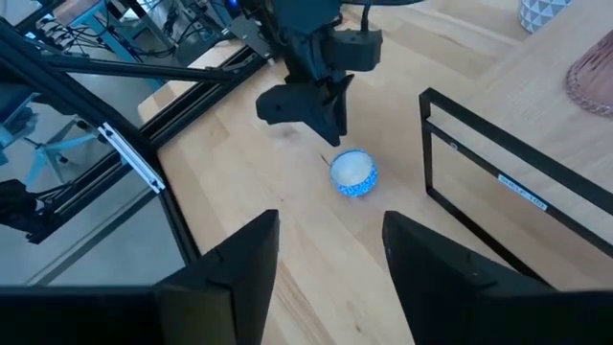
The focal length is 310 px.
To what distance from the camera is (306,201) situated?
0.45m

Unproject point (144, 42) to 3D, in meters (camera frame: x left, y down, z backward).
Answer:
(1.190, -0.958, -2.269)

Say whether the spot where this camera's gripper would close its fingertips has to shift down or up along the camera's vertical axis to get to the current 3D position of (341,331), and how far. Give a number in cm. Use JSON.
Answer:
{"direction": "down", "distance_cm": 15.8}

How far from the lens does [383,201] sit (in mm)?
407

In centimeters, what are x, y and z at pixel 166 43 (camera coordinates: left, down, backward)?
(98.7, -91.4, -218.2)

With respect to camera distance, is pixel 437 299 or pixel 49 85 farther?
pixel 49 85

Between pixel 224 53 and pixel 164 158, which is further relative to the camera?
pixel 224 53

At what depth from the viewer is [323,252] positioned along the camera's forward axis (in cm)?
40.0

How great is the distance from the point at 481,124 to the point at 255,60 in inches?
20.08

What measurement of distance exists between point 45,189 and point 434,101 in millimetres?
745

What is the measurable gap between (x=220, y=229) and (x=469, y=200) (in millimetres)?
347

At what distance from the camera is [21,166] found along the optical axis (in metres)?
1.92

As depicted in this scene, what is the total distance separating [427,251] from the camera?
0.07 meters

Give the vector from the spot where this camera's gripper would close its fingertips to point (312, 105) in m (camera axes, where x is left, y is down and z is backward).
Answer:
(0.004, -0.091, -0.225)

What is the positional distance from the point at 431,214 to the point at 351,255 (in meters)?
0.11

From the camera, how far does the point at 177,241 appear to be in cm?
49.0

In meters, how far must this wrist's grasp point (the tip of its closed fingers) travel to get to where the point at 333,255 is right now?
0.30

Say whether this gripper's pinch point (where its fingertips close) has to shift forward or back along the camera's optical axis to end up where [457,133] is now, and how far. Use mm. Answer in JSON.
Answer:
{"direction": "forward", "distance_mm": 147}

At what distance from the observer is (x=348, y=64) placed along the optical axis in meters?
0.33

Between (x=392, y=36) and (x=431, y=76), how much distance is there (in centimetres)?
12.6

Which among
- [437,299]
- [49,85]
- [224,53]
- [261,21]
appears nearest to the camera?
[437,299]

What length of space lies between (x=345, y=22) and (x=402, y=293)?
63.0cm

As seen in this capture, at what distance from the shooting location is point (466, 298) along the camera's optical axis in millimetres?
60

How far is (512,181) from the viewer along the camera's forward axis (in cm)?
22.4

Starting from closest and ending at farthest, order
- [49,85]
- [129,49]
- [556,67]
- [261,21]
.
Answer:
1. [556,67]
2. [49,85]
3. [261,21]
4. [129,49]

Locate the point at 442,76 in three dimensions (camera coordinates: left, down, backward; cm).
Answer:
(-20.7, -14.8, -47.2)

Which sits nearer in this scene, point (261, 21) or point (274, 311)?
point (274, 311)
